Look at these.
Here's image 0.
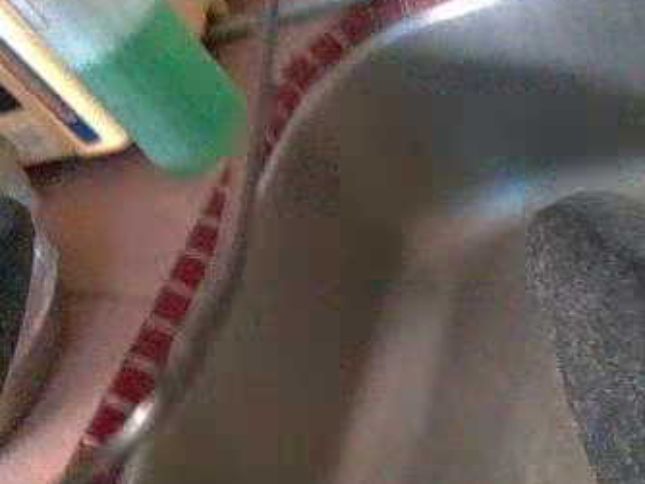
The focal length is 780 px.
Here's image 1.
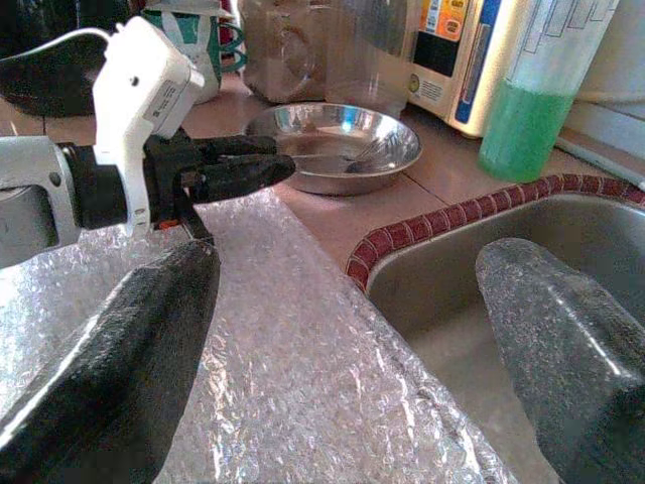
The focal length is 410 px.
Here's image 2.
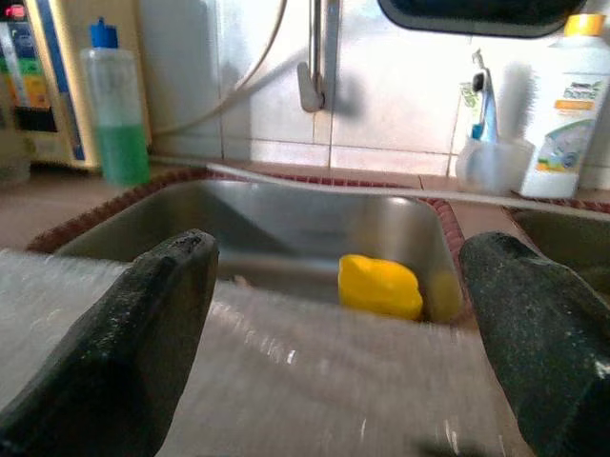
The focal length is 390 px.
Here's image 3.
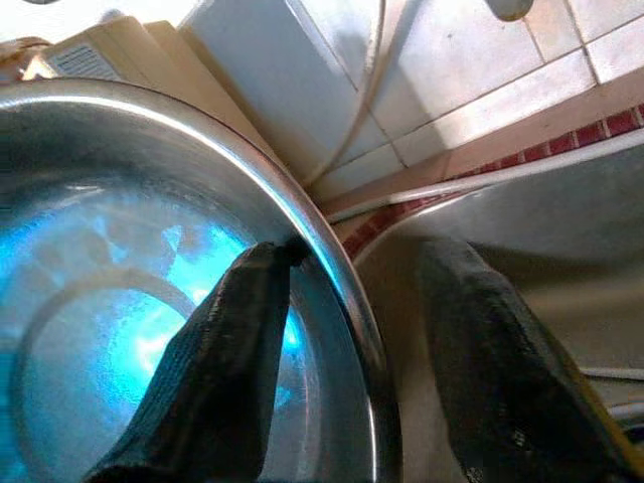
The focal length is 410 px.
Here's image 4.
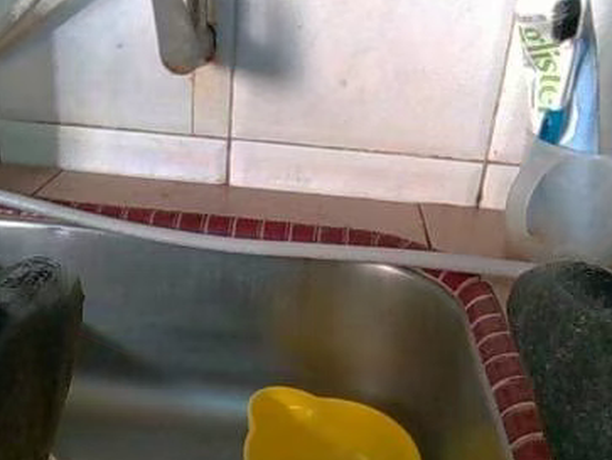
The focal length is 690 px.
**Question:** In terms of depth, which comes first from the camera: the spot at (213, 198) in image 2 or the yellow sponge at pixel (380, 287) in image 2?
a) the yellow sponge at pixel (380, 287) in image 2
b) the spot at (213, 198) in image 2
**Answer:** a) the yellow sponge at pixel (380, 287) in image 2

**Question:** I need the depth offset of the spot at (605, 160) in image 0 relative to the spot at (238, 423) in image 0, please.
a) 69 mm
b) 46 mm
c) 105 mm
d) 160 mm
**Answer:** a) 69 mm

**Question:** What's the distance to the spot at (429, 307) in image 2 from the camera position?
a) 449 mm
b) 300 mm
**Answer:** a) 449 mm

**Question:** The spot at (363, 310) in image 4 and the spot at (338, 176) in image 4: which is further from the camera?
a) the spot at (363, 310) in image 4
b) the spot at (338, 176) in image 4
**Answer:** b) the spot at (338, 176) in image 4

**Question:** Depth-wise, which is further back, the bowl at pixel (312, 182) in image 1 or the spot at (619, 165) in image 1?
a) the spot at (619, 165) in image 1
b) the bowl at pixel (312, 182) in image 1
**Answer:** a) the spot at (619, 165) in image 1

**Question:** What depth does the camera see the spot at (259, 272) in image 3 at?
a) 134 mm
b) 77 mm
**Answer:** b) 77 mm

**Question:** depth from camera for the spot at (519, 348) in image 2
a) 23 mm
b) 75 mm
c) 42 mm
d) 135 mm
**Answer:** b) 75 mm

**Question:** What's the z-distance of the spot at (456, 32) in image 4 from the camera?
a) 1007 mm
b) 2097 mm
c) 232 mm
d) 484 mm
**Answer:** d) 484 mm

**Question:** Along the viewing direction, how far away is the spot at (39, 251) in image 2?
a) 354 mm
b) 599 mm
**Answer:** a) 354 mm

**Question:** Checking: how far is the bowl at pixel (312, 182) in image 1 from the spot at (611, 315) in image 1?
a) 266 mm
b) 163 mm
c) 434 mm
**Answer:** a) 266 mm

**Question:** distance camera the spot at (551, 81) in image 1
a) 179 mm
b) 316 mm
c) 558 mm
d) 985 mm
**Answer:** b) 316 mm

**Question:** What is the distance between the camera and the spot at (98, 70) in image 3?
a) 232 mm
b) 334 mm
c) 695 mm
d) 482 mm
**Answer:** b) 334 mm

